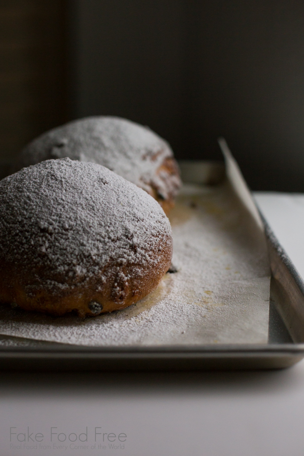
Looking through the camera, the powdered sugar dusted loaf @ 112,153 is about 63.3 cm away.
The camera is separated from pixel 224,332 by 46.8 cm.
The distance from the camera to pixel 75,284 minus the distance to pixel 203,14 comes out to -35.6 cm.
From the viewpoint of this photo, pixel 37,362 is 43.6 cm away.
